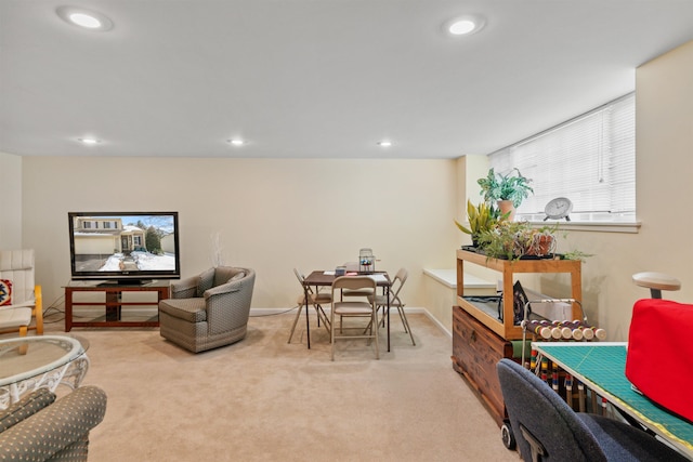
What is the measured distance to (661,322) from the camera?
43.0 inches

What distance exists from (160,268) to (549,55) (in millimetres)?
4651

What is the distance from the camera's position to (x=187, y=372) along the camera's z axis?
3.01 m

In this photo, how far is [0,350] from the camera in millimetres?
2469

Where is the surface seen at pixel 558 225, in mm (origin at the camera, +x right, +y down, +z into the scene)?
(1672, -43, 2689)

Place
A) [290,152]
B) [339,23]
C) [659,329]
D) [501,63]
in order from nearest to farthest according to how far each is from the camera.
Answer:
[659,329]
[339,23]
[501,63]
[290,152]

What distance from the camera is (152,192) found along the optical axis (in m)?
4.82

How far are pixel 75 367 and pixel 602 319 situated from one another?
11.3 feet

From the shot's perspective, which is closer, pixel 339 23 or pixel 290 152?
pixel 339 23

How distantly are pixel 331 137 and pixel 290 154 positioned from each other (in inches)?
41.4

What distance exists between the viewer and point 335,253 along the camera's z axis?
16.1 feet

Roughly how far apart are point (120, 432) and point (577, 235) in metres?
3.41

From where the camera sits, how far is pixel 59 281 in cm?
477

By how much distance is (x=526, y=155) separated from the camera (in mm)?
3719

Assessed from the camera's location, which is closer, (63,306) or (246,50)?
(246,50)

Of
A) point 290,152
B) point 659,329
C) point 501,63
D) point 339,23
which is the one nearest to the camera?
point 659,329

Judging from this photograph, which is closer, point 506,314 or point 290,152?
point 506,314

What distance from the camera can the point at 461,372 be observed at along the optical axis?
287 cm

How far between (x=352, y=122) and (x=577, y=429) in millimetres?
2737

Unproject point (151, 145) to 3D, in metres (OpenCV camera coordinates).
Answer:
(-2.30, -1.01, 4.01)

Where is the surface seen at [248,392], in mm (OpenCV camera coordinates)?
(-763, 1257, 2652)

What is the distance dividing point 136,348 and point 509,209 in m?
3.94

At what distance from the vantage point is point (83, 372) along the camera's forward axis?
214cm
